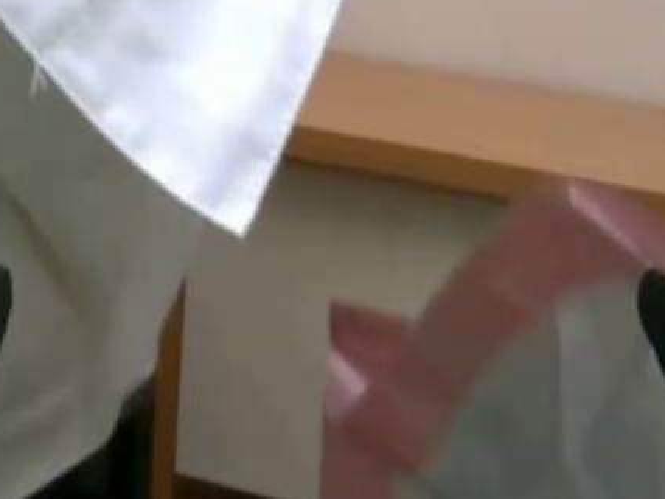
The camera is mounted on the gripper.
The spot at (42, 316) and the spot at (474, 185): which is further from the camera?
That would be the spot at (474, 185).
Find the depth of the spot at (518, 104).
The spot at (518, 104) sits about 549 millimetres away.
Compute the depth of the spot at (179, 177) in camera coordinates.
I'd say 135 millimetres.
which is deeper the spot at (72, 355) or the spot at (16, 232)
It's the spot at (72, 355).
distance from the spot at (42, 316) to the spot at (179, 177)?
Looks like 144 millimetres.
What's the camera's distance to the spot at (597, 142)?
Its depth is about 453 millimetres.
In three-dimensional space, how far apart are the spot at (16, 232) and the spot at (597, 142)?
The distance is about 335 millimetres.
